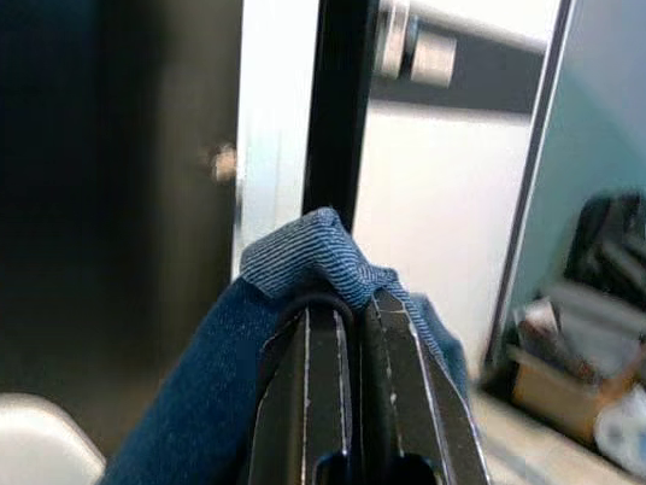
Prompt: Give a pixel on the denim, and its distance along the optical axis in cm.
Response: (300,256), 10 centimeters

Prompt: Which has the larger depth value, the point at (463,477) or the point at (191,352)?
Response: the point at (191,352)

Prompt: Depth to the point at (385,294), please. [cm] No need to be exact.
Response: roughly 10 centimeters

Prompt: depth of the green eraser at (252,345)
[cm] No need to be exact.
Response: I don't see any green eraser in this image.

